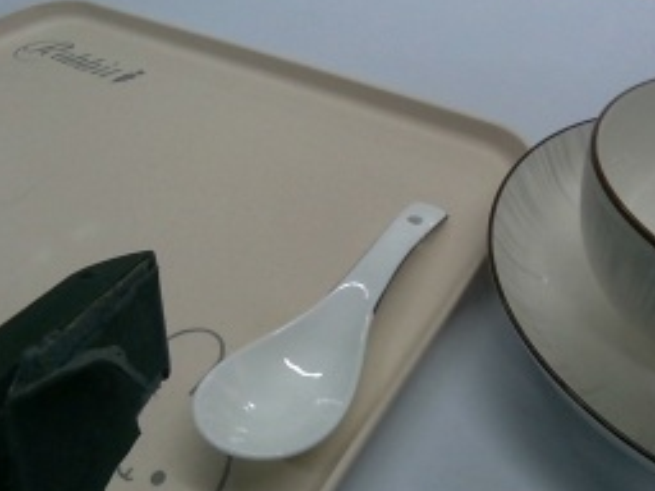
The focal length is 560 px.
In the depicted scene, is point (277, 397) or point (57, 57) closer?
point (277, 397)

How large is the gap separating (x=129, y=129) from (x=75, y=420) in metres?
0.266

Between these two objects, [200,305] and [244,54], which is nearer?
[200,305]

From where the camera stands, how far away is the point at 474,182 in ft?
0.833

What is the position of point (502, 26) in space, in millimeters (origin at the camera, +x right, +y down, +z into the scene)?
(121, -151, 369)

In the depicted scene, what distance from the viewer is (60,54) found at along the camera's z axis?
0.380 m

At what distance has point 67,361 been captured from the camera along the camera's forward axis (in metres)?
0.069

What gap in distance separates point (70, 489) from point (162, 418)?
125 mm

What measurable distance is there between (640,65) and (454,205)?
0.181 meters

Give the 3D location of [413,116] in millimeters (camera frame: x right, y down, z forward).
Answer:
(46, -69, 291)

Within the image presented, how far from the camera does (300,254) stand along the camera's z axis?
0.767ft

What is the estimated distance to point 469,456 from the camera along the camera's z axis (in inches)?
6.63

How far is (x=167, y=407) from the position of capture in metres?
0.190

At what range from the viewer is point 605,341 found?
18.5cm

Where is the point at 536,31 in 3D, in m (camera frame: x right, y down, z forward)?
(0.141, -0.145, 0.360)

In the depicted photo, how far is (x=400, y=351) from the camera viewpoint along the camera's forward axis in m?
0.195

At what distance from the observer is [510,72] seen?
326mm

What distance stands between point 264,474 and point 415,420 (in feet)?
0.162

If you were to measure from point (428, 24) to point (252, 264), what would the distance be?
0.241 m

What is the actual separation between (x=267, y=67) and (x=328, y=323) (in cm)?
19.7

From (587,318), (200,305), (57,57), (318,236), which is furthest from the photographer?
(57,57)

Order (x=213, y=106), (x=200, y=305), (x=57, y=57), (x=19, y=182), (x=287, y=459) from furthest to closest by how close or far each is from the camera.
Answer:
(x=57, y=57) > (x=213, y=106) > (x=19, y=182) > (x=200, y=305) > (x=287, y=459)

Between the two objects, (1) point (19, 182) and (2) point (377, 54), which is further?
(2) point (377, 54)
